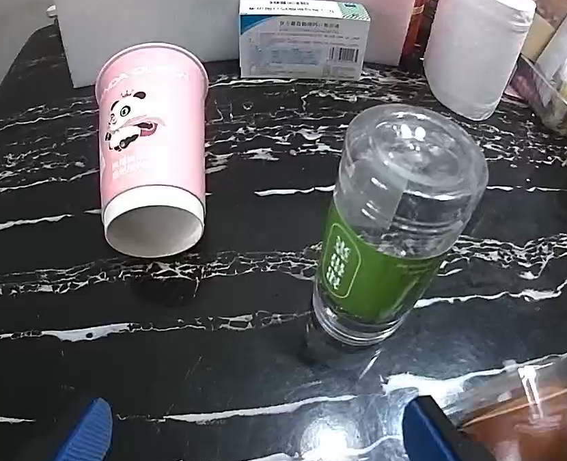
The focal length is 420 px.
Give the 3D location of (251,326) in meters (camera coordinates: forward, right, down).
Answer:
(0.247, -0.019, 0.058)

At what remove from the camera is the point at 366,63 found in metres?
0.44

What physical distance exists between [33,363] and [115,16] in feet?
1.07

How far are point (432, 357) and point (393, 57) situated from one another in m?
0.34

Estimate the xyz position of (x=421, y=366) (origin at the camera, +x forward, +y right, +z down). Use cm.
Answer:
(23.7, 8.6, 8.1)

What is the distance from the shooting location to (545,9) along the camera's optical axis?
14.19 inches

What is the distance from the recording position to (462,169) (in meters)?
0.15

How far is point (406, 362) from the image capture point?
23.8 cm

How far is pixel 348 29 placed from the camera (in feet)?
1.20

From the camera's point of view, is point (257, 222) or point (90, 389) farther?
point (257, 222)

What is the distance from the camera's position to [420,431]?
0.332 ft

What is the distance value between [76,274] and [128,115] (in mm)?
113

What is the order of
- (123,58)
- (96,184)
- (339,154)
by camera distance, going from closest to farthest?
(123,58)
(96,184)
(339,154)

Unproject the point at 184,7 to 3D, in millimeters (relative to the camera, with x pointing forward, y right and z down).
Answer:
(367, -94, -223)

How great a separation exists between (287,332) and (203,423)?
7.3 centimetres

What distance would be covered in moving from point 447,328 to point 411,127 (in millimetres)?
150

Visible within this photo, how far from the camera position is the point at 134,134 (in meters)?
0.24

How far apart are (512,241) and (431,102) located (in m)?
0.18

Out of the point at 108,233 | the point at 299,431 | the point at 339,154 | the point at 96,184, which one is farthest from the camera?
the point at 339,154

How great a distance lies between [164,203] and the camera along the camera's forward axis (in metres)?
0.23

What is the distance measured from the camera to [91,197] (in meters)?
0.30

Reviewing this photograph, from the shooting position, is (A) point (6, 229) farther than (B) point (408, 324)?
Yes

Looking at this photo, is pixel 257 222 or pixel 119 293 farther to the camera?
pixel 257 222
